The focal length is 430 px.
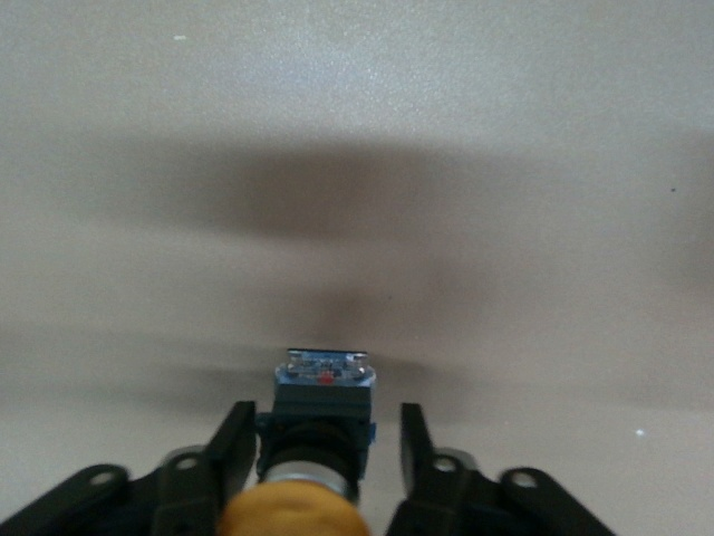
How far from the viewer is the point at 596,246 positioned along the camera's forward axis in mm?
162

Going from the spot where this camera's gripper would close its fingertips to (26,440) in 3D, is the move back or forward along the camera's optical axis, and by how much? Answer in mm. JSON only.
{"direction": "forward", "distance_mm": 20}

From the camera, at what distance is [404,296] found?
16.7 centimetres

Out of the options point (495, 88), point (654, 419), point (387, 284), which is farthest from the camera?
point (654, 419)

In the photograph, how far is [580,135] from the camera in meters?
0.150

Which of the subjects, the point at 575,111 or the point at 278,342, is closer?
the point at 575,111

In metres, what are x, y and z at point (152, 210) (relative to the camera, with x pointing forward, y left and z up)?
(0.155, 0.075, 0.021)

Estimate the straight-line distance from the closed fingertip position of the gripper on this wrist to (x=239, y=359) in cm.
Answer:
4.6

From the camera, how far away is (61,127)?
0.146 m

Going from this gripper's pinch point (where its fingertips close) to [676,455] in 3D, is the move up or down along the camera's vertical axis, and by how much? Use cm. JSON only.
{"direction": "down", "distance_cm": 2.4}

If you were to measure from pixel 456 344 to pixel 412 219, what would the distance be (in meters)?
0.055

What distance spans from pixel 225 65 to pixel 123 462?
170mm

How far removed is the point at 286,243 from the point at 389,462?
10.8 cm

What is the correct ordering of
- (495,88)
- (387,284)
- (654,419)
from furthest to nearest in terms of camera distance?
(654,419) → (387,284) → (495,88)

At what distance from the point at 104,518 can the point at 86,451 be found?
109 mm

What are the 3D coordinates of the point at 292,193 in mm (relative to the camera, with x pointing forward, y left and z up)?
(154, 24, 27)

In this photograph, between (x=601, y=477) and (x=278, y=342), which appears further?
(x=601, y=477)

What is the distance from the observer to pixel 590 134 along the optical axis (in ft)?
0.492

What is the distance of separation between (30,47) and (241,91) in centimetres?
6.8

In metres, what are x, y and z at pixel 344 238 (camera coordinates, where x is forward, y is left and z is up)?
(0.160, 0.006, 0.012)

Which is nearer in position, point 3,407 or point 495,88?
point 495,88

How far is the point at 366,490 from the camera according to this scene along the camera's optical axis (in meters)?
0.195

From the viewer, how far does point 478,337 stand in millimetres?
173

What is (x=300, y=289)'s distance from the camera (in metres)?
0.165

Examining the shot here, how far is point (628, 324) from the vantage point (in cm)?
17.2

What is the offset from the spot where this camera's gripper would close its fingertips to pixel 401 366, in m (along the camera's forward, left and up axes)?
(0.012, -0.028, 0.020)

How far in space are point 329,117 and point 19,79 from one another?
10.3 cm
